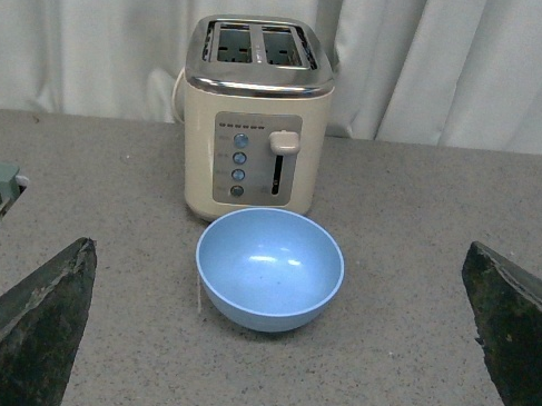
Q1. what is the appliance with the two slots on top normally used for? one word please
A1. toasting

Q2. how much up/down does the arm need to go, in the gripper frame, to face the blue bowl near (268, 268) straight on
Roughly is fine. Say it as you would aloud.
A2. Down: twenty-five centimetres

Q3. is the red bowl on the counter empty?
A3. the bowl is actually light blue, and yes, it's empty.

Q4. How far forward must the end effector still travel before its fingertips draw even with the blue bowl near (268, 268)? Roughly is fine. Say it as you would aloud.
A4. Twenty-seven centimetres

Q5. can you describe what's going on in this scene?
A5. a cream and silver toaster stands on a speckled grey-brown surface with an empty light blue bowl in front of it. there's a pale curtain behind them, and dark gripper fingers show at the left and right edges. a bit of a greyish-green object also pokes in at the far left.

